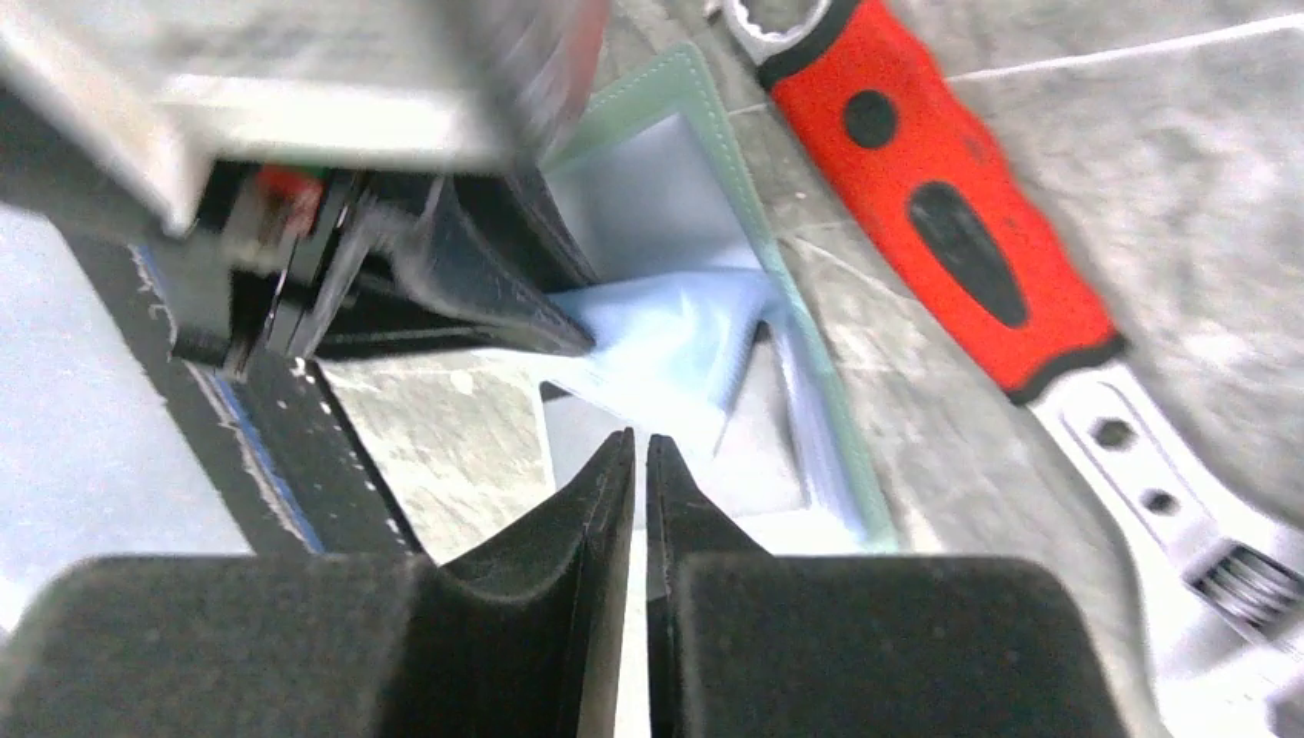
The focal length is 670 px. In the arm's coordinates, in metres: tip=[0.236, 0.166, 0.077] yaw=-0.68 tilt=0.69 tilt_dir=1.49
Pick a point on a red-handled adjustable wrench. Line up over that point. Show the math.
Red-handled adjustable wrench: pixel (903, 149)
Going straight down, the gripper lands at: (716, 382)
Gap right in the image: about 0.044 m
Gap up in the image: about 0.064 m
Image right, in the arm's axes = (cos(yaw), sin(yaw)) = (cos(-0.68), sin(-0.68)) = (0.778, -0.629)
Image up, in the arm's axes = (-sin(yaw), cos(yaw)) = (0.629, 0.778)
Move = gap right * image right + gap up * image up = 0.044 * (0.778, -0.629) + 0.064 * (0.629, 0.778) = (0.074, 0.022) m
Target = tip + move = (0.236, 0.166) + (0.074, 0.022) = (0.310, 0.188) m
Length of the move = sqrt(0.074^2 + 0.022^2) = 0.077 m
Already lined up (within 0.02 m)? 0.077 >= 0.02, so no
